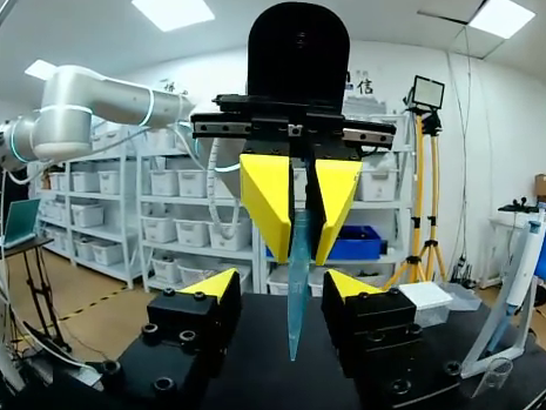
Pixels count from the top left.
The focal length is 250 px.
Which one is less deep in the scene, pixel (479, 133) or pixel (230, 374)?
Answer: pixel (230, 374)
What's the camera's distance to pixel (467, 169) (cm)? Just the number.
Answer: 196
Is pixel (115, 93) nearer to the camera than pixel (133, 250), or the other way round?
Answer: pixel (115, 93)
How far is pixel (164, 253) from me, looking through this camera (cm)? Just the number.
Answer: 241
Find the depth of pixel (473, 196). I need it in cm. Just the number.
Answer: 196
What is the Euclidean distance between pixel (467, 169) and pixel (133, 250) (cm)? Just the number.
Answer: 367
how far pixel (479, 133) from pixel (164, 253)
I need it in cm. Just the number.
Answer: 363
